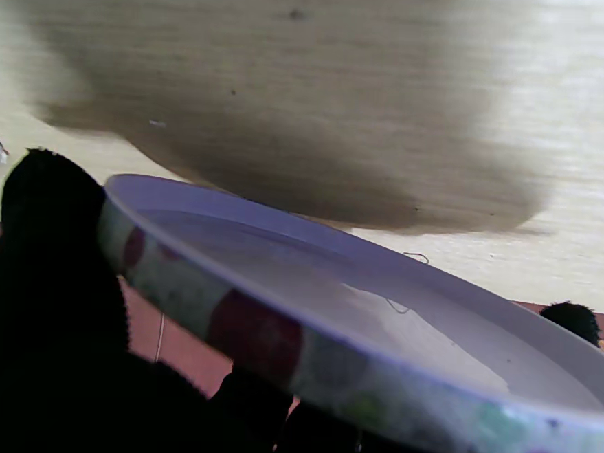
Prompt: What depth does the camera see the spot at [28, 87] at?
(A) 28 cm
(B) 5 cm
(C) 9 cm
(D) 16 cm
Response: (C)

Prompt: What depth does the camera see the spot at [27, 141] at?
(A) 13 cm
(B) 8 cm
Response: (A)

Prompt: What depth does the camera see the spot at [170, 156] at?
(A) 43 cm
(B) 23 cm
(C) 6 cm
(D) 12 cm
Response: (D)

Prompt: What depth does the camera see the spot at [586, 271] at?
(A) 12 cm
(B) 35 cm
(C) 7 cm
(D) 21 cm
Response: (D)

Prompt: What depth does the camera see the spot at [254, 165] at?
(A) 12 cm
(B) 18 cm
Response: (A)

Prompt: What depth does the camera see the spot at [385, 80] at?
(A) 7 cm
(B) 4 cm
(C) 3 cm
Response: (A)

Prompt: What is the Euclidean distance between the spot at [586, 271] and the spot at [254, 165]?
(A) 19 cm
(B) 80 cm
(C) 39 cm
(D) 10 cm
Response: (A)

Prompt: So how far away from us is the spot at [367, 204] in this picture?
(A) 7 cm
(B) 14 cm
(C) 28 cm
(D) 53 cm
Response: (B)

